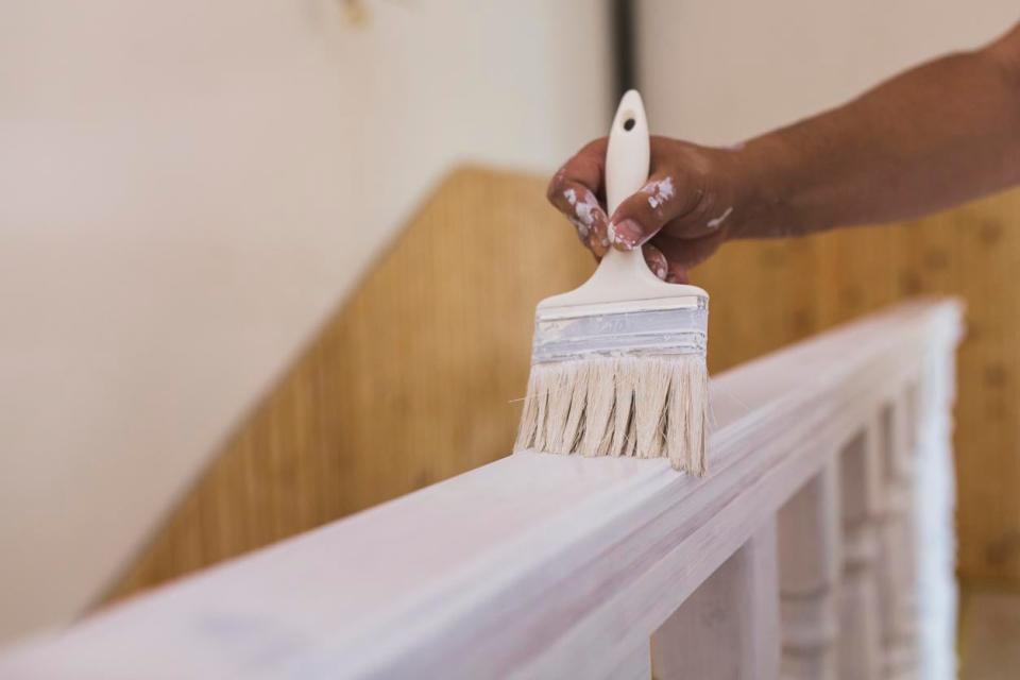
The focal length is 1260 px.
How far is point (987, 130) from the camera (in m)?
0.915
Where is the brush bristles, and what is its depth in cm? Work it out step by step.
Location: (618, 409)
Edges: (525, 407), (708, 409)
Apparent size = √((708 − 525)² + (409 − 407)²) = 183 px
True size ≈ 9.9 cm
Depth = focal length × true size ÷ apparent size = 1260 × 9.9 ÷ 183 = 68.2 cm
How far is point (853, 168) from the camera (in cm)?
90.1
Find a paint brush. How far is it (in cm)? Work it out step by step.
Location: (619, 345)
Edges: (616, 454), (632, 90)
Apparent size = √((632 − 616)² + (454 − 90)²) = 364 px
True size ≈ 20.3 cm
Depth = focal length × true size ÷ apparent size = 1260 × 20.3 ÷ 364 = 70.3 cm
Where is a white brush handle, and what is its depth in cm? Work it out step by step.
Location: (619, 187)
Edges: (617, 300), (632, 89)
Apparent size = √((632 − 617)² + (300 − 89)²) = 212 px
True size ≈ 12.5 cm
Depth = focal length × true size ÷ apparent size = 1260 × 12.5 ÷ 212 = 74.3 cm
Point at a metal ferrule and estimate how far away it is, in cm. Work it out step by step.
Location: (621, 334)
Edges: (533, 342), (706, 327)
Apparent size = √((706 − 533)² + (342 − 327)²) = 174 px
True size ≈ 9.8 cm
Depth = focal length × true size ÷ apparent size = 1260 × 9.8 ÷ 174 = 71.0 cm
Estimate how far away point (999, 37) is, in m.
0.911
